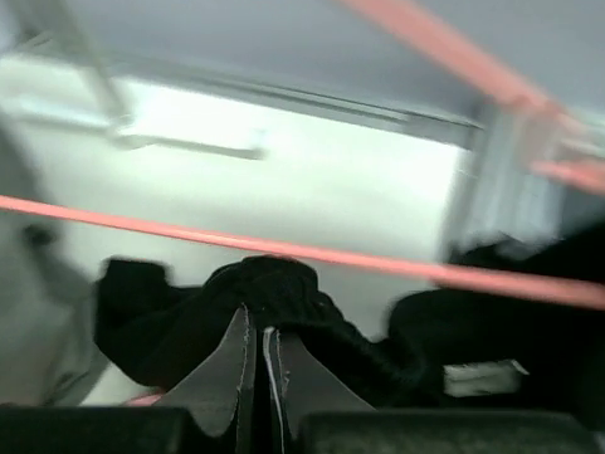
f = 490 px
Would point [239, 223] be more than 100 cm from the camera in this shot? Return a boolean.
false
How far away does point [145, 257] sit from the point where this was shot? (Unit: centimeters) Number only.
55.3
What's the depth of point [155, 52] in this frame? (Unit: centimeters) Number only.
75.9
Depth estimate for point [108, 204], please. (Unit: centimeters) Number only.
59.3
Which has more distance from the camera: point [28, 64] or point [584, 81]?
point [28, 64]
